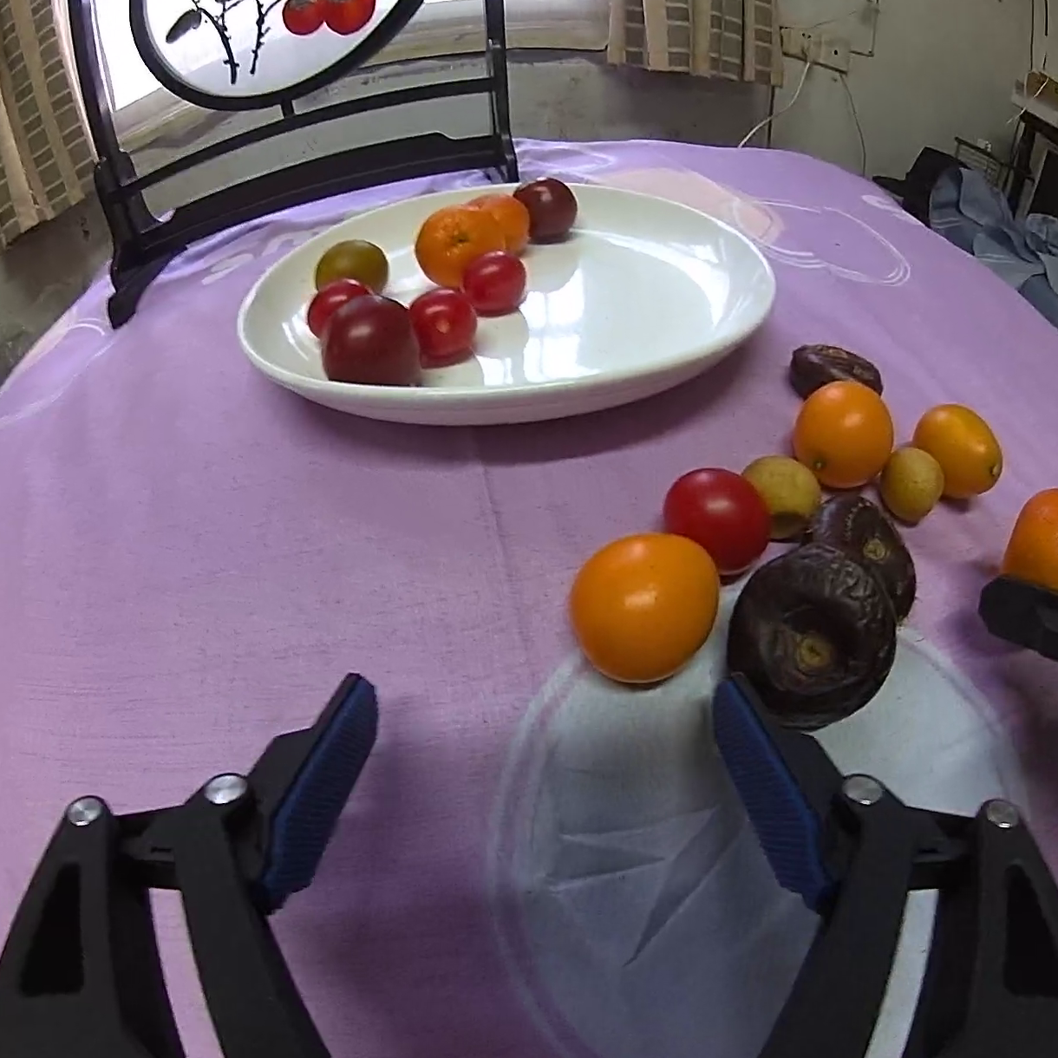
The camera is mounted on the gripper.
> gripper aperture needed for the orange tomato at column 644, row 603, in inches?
1.4
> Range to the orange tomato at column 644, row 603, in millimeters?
118
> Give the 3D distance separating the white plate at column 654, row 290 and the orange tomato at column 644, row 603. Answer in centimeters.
19.8
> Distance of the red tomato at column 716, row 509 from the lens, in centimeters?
13.8
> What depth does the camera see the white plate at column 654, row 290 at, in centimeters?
24.9
